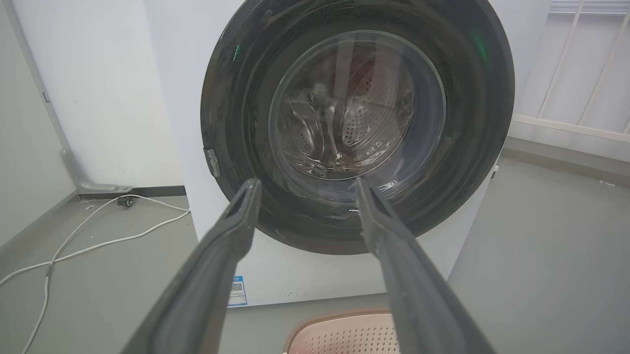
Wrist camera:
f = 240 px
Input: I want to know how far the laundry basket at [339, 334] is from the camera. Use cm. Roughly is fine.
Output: 47
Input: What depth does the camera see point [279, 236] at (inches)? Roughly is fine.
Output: 19
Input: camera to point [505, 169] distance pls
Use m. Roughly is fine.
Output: 1.33
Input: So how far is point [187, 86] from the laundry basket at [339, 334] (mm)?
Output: 525
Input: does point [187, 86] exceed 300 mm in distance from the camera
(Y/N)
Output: Y
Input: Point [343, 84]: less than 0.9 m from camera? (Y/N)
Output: Y
